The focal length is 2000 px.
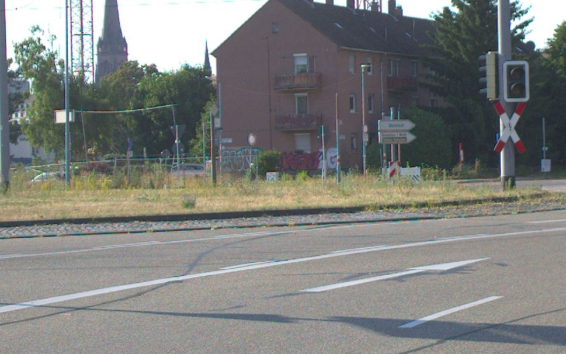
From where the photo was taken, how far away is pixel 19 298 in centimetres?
1971

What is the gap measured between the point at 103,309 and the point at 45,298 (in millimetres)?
1492

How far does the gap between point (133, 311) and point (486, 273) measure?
5.32 metres

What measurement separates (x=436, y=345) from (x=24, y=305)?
522 centimetres

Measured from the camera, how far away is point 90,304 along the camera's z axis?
62.3ft

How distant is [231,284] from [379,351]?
250 inches

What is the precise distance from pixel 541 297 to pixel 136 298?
3.94m

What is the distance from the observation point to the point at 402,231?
30.8 metres

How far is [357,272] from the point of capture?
22544mm

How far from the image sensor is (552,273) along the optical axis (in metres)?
22.1

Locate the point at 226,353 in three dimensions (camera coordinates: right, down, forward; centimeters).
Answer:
(-42, 128, 1468)

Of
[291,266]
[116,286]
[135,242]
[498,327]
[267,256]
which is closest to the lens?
[498,327]

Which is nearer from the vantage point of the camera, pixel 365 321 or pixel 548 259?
pixel 365 321

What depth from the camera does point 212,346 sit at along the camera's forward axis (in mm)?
15127

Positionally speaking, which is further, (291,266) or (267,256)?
(267,256)

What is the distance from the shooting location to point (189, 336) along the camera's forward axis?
15.9m

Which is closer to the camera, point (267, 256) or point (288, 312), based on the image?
point (288, 312)

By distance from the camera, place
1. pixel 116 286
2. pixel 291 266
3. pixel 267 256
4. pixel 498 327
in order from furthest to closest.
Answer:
1. pixel 267 256
2. pixel 291 266
3. pixel 116 286
4. pixel 498 327

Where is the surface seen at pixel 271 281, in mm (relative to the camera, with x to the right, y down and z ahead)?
(-117, 1113, 21489)

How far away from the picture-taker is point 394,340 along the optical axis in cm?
1553

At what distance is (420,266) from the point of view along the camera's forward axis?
23.2 m

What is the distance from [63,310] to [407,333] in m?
3.81

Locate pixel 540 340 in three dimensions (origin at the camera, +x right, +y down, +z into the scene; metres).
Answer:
(1.97, 1.25, 15.34)
